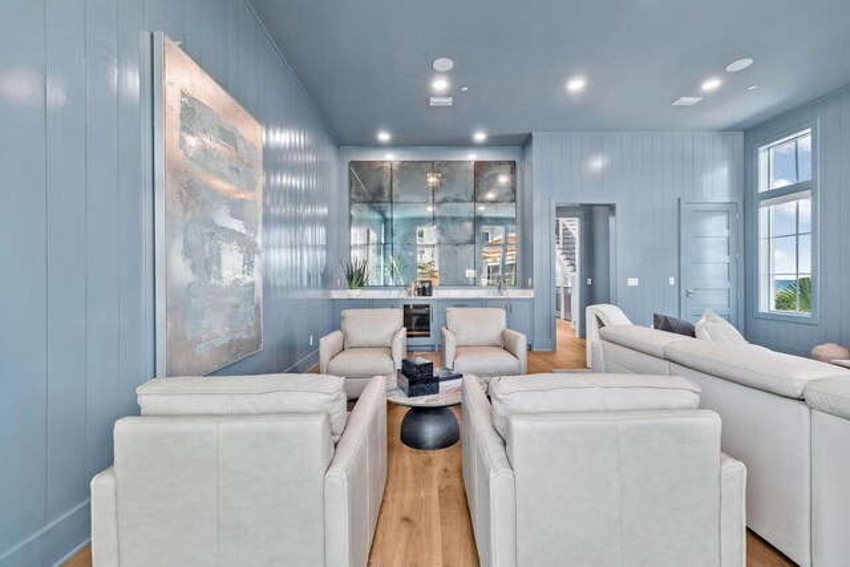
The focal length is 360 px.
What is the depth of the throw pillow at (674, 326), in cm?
271.7
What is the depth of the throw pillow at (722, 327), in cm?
224.2
